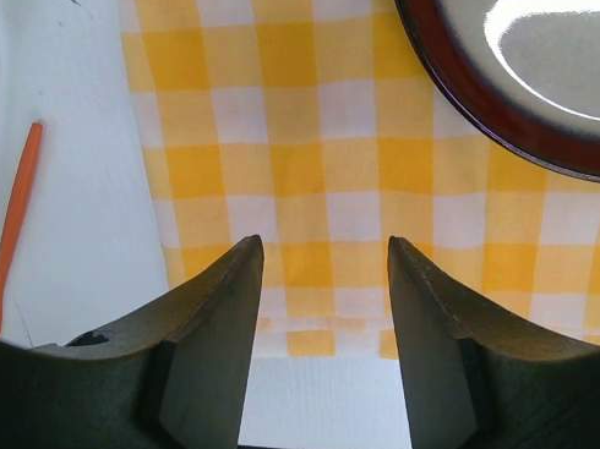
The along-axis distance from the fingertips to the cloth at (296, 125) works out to 2.9 inches.
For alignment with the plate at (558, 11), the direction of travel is right.
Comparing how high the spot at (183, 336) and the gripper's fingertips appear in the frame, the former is lower.
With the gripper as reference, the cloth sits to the left.
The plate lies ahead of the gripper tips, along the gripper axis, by 3.2 inches.
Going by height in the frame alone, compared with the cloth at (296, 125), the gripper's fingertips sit lower.
